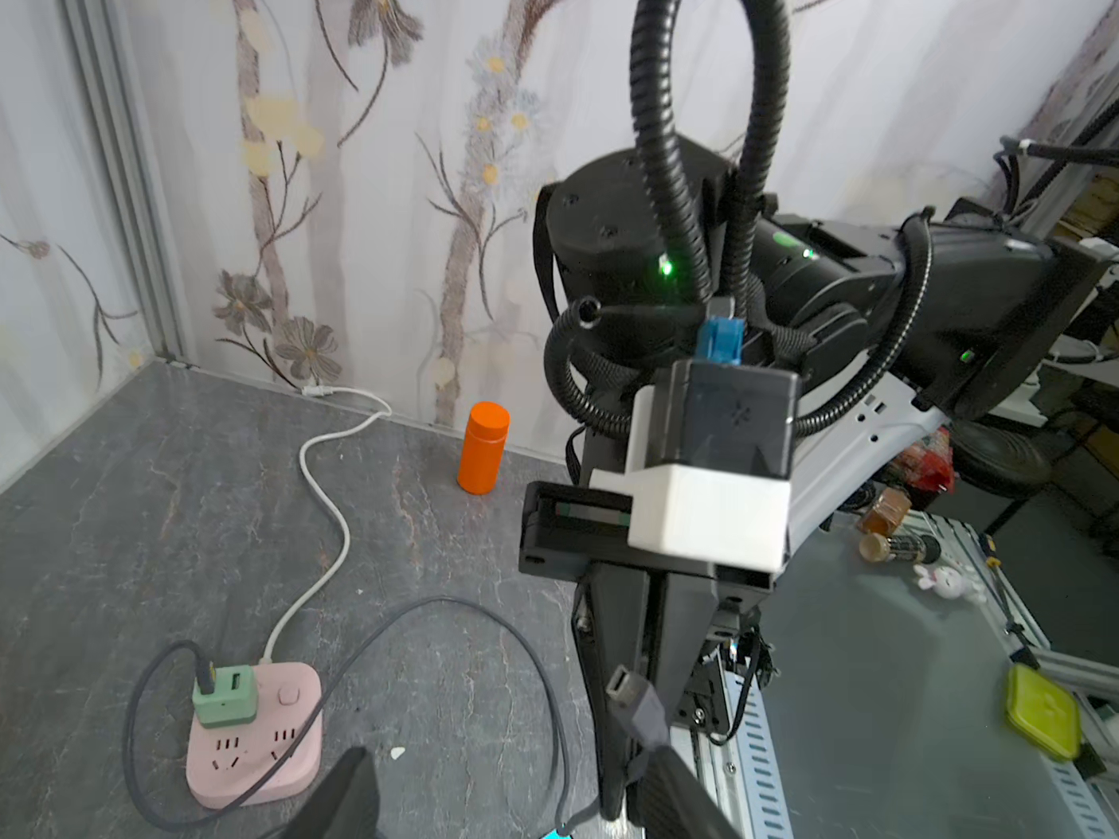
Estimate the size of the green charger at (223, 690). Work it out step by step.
Real span ≈ 4.5 cm
Endpoints: (221, 667), (228, 726)
Apparent span = √((228 - 221)² + (726 - 667)²) = 59 px
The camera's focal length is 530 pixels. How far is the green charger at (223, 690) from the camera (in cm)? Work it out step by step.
Distance from the camera = focal length · real span / apparent span = 530 · 4.5 / 59 = 40.4 cm
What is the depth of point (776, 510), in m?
0.126
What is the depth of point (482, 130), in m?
0.621
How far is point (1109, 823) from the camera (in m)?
0.564
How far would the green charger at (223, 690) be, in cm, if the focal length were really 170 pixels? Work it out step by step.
Distance from the camera = focal length · real span / apparent span = 170 · 4.5 / 59 = 13.0 cm
